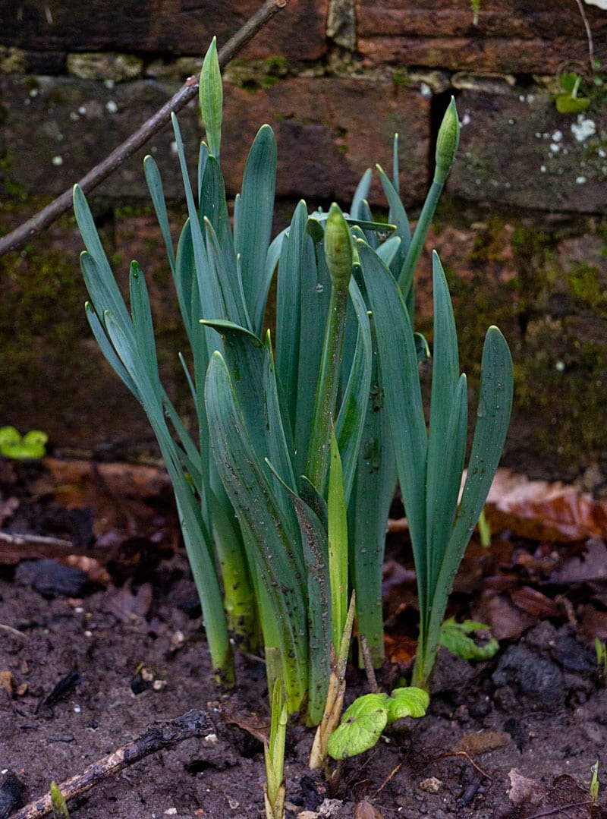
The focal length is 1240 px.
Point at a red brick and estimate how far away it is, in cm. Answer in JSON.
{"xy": [330, 134], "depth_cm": 124.9}
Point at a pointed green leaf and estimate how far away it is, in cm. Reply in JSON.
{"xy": [400, 391], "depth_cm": 88.5}
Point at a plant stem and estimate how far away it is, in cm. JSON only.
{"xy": [327, 389], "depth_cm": 82.3}
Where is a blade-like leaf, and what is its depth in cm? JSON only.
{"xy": [259, 527], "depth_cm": 85.4}
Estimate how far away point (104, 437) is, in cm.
142.4
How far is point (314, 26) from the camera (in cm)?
121.6
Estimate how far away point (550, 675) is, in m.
0.995
